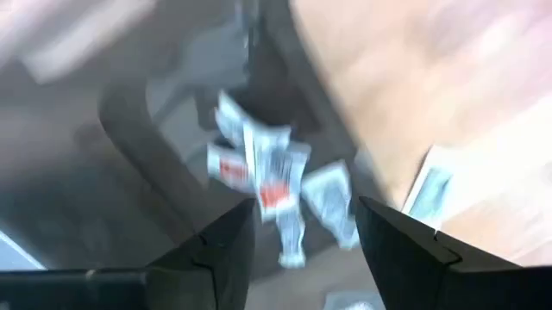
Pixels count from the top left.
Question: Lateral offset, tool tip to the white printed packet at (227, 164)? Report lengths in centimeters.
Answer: Roughly 4.4 centimeters left for the white printed packet at (227, 164).

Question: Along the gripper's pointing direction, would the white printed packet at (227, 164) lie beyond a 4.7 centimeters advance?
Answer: yes

